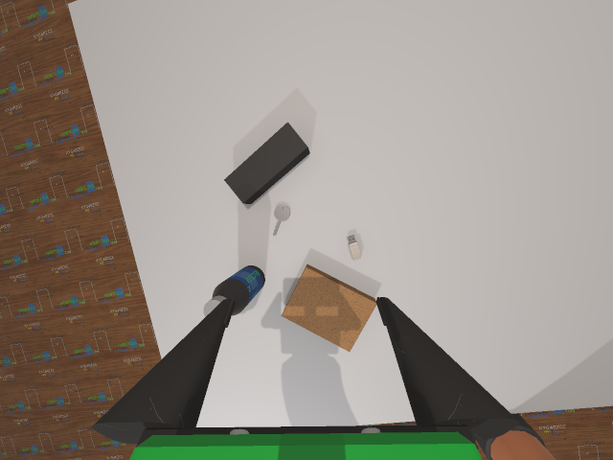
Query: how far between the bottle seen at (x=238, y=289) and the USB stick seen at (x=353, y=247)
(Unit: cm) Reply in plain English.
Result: About 19.1 cm, straight-line.
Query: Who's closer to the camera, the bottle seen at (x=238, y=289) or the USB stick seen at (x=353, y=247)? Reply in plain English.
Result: It's the bottle.
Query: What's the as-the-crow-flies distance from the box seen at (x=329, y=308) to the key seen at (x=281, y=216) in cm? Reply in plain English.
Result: Close to 17.5 cm.
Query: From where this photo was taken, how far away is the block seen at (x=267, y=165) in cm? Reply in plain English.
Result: Approximately 33.3 cm.
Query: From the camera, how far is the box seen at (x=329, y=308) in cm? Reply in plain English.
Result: Somewhere near 35.9 cm.
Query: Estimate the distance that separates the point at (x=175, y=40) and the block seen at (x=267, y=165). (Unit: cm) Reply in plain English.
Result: Straight line: 27.9 cm.
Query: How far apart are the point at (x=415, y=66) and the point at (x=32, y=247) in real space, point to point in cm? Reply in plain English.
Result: Straight line: 193.9 cm.
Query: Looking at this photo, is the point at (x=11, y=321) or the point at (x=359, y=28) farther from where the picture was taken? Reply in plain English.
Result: It's the point at (x=11, y=321).
